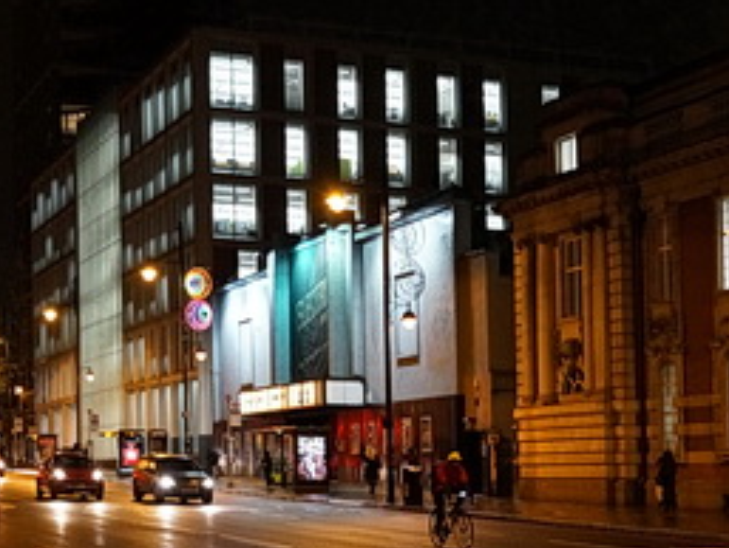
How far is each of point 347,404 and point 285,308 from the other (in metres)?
9.71

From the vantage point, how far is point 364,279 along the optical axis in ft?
227

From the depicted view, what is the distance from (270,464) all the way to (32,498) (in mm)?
10774

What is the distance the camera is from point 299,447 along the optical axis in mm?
62498

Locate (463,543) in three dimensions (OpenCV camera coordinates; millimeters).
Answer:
(1712, 4661, 29948)

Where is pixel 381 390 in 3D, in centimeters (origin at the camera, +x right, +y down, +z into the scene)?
(65, 451, 6692)

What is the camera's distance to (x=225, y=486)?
7158 cm

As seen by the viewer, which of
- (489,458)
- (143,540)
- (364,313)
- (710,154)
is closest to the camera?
(143,540)

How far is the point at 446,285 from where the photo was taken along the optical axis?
6176cm

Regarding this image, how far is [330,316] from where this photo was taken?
2756 inches

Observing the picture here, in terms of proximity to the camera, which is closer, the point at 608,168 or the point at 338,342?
the point at 608,168

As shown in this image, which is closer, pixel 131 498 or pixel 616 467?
pixel 616 467

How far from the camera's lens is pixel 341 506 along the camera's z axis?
50.9 m

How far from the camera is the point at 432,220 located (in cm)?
6263

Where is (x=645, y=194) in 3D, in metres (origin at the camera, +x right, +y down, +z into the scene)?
(7.67, -2.17, 47.51)

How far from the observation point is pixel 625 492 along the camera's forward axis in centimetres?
4754

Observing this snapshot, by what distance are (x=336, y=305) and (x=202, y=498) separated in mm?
18773

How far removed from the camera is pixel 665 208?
4662cm

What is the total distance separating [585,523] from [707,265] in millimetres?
9345

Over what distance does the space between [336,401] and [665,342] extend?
22853mm

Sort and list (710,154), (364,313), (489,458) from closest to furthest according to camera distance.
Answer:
1. (710,154)
2. (489,458)
3. (364,313)

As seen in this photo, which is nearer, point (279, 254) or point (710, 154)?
point (710, 154)

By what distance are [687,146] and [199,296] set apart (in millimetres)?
30951
